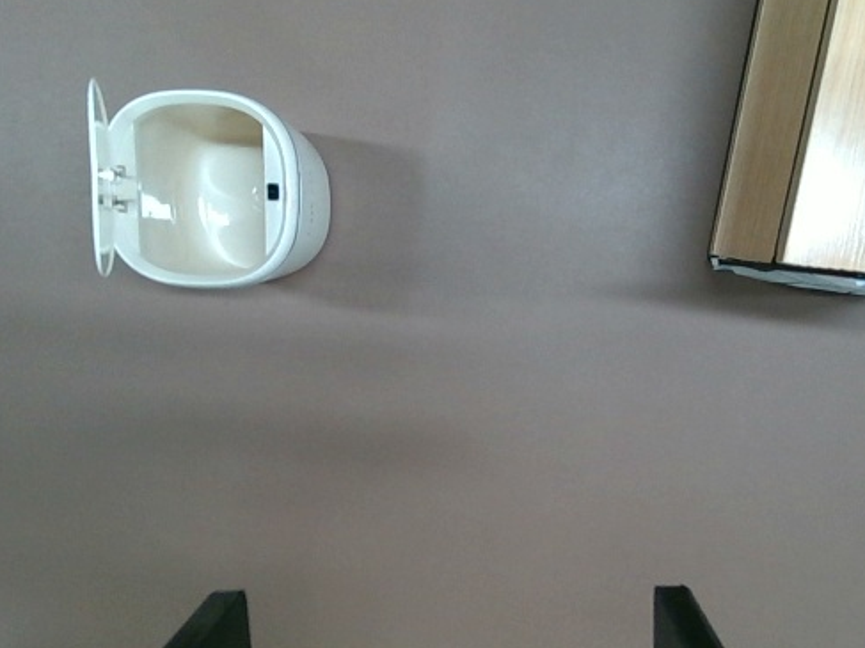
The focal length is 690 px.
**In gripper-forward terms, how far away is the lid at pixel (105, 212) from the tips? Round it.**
Around 0.31 metres forward.

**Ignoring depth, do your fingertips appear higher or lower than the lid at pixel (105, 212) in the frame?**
The fingertips are lower in the frame.

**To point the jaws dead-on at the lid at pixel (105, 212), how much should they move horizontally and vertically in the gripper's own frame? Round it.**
Shift 0.25 metres to the left and 0.10 metres up.

